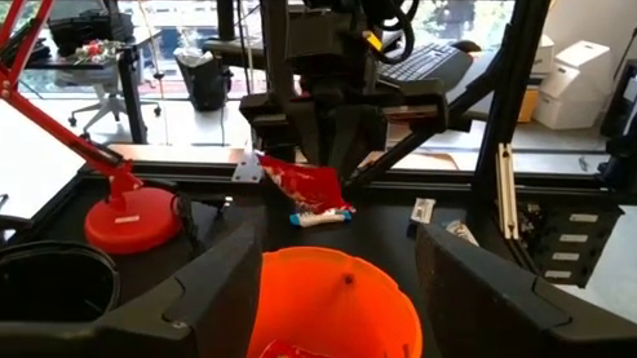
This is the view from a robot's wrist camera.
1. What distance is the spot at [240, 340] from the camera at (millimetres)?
Roughly 82mm.
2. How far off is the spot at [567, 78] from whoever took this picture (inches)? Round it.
Around 116in.
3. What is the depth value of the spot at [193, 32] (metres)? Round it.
Estimated at 3.28m.
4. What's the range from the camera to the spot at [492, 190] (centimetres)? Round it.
Somewhere near 73cm.
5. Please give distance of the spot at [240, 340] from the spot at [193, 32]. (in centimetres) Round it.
Roughly 356cm.
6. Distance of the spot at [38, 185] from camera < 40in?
no
